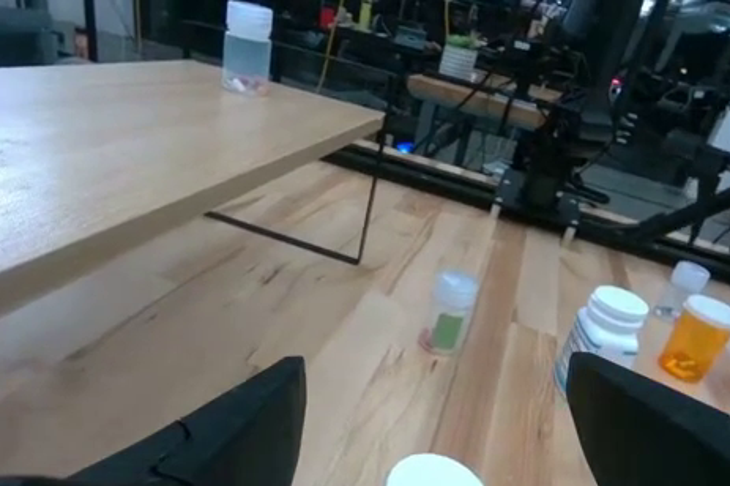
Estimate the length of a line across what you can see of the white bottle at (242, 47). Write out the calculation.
True size: about 3.4 cm
Opposite edges: (223, 46), (271, 49)
Apparent size = sqrt((271 - 223)^2 + (49 - 46)^2) = 48 px
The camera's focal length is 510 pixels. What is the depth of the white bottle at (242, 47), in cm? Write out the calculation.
Depth = focal length * true size / apparent size = 510 * 3.4 / 48 = 36.1 cm
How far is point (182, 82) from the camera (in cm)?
37.5
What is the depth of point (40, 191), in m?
0.181
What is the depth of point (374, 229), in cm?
60.1
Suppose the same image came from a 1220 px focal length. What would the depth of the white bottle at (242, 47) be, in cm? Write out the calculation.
Depth = focal length * true size / apparent size = 1220 * 3.4 / 48 = 86.4 cm
